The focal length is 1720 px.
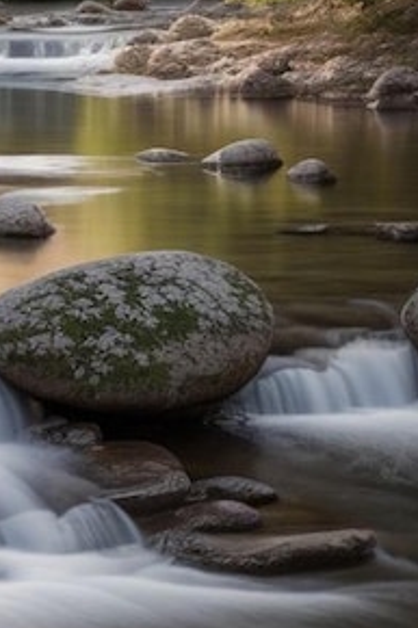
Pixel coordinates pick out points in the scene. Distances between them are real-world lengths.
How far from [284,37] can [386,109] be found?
6027 mm

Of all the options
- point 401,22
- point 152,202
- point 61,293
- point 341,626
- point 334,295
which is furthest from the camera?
point 401,22

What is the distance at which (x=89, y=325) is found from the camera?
25.0 ft

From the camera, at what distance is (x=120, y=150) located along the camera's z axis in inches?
673

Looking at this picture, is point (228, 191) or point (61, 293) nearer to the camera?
point (61, 293)

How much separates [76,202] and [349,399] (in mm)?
5657

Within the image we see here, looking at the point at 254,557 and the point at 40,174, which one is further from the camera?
the point at 40,174

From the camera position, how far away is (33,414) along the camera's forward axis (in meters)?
7.65

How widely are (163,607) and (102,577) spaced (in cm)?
38

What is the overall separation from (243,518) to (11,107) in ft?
51.6

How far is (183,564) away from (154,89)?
1843 centimetres

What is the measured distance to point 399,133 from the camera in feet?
60.6

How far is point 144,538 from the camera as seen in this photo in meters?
6.48

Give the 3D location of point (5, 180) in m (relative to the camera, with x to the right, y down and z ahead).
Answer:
(-1.79, -1.17, 15.01)

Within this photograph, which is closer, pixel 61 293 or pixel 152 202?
pixel 61 293

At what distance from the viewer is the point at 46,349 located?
24.9ft

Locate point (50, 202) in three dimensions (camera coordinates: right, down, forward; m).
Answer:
(-1.25, -0.88, 13.58)

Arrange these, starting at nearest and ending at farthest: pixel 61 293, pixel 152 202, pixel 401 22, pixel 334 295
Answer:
pixel 61 293, pixel 334 295, pixel 152 202, pixel 401 22

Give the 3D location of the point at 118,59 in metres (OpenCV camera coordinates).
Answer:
(-1.43, -4.00, 26.84)

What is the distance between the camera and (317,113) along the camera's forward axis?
2091 cm

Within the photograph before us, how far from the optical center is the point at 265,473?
7217 mm

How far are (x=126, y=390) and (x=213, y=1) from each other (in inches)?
1274

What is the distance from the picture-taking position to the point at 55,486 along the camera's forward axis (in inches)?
273
